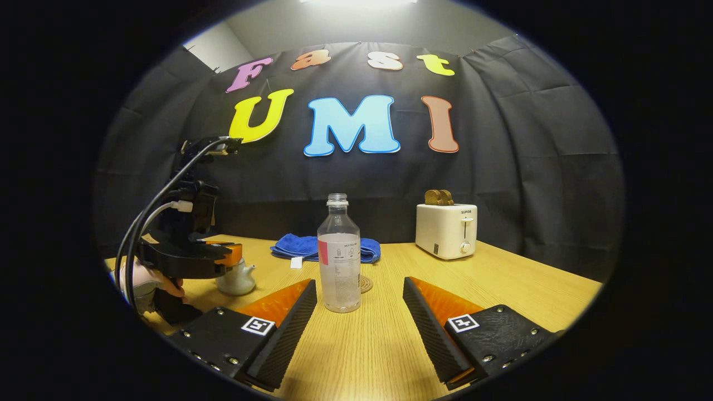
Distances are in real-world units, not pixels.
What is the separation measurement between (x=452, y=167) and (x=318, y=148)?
19.89 inches

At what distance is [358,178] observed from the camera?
1.967ft

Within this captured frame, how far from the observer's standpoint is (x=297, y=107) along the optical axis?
59.7cm

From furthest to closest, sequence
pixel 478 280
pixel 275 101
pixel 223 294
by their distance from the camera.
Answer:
1. pixel 275 101
2. pixel 478 280
3. pixel 223 294

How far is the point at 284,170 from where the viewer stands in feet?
1.965

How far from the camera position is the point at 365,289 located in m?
0.282

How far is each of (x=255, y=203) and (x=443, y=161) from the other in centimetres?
74.2

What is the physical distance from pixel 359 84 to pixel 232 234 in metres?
0.931

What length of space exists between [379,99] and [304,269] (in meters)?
0.719

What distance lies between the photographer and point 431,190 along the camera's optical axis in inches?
19.35

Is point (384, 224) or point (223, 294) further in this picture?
point (384, 224)

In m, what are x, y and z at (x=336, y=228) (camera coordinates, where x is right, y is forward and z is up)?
(-0.027, 0.213, -0.033)

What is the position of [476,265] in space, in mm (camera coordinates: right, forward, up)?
(288, 340, -167)

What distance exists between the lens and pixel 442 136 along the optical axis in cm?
59.3

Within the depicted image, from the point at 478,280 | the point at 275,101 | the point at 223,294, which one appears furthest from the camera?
the point at 275,101

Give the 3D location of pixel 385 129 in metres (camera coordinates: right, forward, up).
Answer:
(0.101, 0.592, 0.315)

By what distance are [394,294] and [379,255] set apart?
7.20 inches

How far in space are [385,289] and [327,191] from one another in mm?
422

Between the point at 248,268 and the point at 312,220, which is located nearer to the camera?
the point at 248,268

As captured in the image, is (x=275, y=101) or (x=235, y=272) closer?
(x=235, y=272)

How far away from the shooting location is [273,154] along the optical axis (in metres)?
0.596

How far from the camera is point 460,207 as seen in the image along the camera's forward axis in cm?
38.4

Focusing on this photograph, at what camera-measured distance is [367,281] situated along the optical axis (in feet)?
1.042
